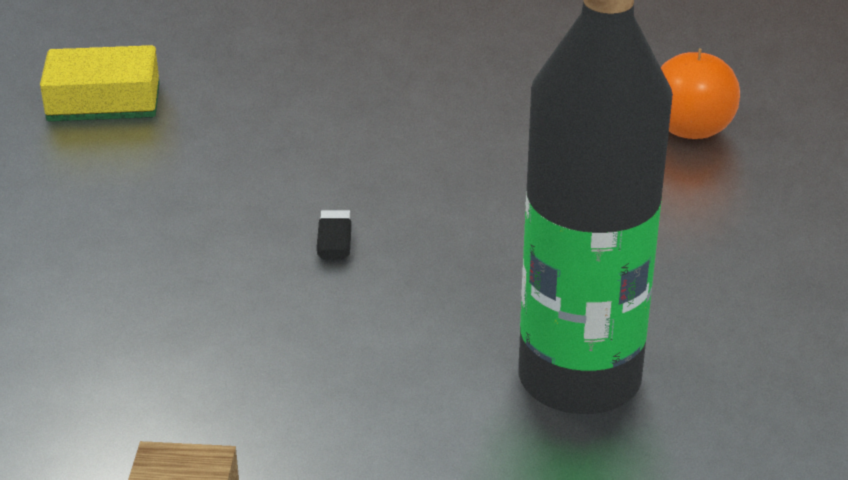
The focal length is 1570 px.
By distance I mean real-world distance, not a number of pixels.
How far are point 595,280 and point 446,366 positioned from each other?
159 mm

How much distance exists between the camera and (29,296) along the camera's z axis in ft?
3.901

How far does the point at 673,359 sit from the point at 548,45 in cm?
45.9

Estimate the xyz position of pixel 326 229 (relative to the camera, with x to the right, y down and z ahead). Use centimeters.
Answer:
(-7.7, -0.8, 123.5)

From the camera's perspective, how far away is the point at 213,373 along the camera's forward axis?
1118 mm

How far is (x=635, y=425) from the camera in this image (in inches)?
42.31

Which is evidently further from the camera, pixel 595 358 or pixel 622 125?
pixel 595 358

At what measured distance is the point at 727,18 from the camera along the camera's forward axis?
1538mm

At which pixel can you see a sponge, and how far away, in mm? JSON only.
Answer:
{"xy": [100, 83], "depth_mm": 1368}

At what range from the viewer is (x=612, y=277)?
101.4 centimetres

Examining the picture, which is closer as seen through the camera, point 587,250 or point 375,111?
point 587,250

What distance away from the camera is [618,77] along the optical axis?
3.088 feet

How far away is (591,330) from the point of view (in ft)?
3.409

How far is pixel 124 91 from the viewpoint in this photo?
1374mm

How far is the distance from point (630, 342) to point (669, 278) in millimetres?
160

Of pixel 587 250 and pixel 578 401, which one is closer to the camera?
pixel 587 250

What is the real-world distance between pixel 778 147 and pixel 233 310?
0.499 meters

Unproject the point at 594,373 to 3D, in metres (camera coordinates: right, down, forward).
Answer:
(0.115, 0.090, 1.062)
